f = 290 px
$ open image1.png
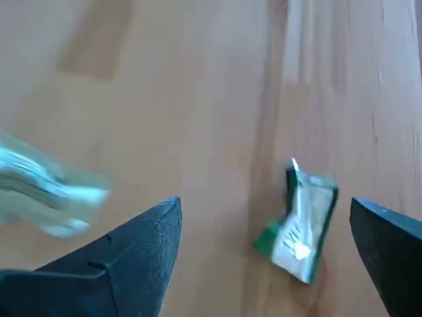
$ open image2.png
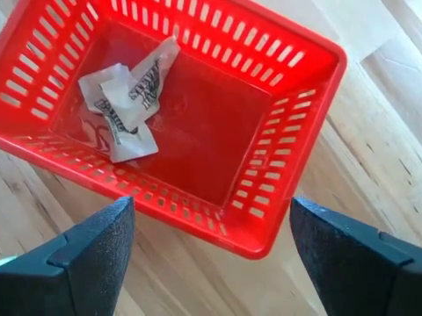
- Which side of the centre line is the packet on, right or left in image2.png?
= left
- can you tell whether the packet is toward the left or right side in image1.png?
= right
